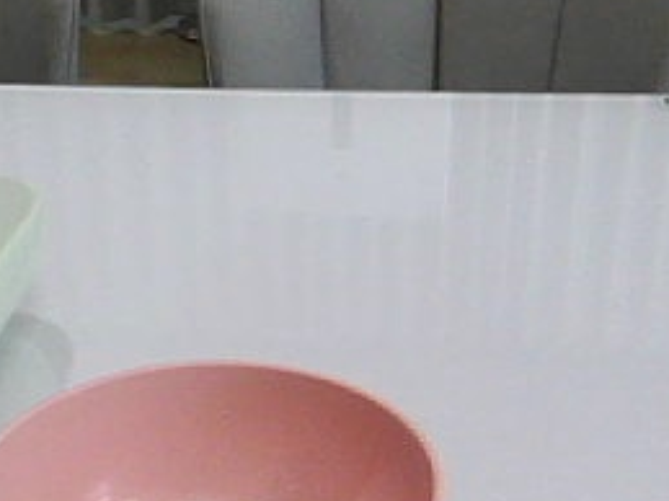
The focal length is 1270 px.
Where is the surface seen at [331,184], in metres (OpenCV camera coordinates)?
(-0.002, -0.037, 0.728)

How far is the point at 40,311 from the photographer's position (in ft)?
1.876

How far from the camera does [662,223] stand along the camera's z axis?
2.228ft

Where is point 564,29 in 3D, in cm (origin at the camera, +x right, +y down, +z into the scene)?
(22.0, -21.1, 125.1)

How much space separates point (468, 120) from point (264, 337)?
33.2cm

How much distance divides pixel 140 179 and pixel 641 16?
628 mm

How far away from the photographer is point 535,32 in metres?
1.263

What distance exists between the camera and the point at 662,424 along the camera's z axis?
48.8cm

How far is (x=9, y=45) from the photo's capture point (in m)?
1.253

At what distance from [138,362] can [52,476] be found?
16.1cm

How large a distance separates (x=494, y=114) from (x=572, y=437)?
0.406 m

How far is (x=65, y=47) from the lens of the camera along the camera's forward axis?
1218mm

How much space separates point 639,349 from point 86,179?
0.340m

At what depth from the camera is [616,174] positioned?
74.9 cm

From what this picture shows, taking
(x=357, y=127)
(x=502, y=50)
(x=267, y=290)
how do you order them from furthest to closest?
(x=502, y=50), (x=357, y=127), (x=267, y=290)

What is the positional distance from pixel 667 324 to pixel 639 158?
223 mm

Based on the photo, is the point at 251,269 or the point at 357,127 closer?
the point at 251,269

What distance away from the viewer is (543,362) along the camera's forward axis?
0.534 m

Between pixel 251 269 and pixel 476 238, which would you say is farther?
pixel 476 238

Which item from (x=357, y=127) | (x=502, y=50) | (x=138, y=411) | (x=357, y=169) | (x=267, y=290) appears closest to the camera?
(x=138, y=411)

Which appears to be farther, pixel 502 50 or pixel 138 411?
pixel 502 50

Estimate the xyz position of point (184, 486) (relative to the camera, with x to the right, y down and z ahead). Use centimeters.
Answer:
(-4.7, 7.4, 39.3)

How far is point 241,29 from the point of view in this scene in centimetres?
120.9
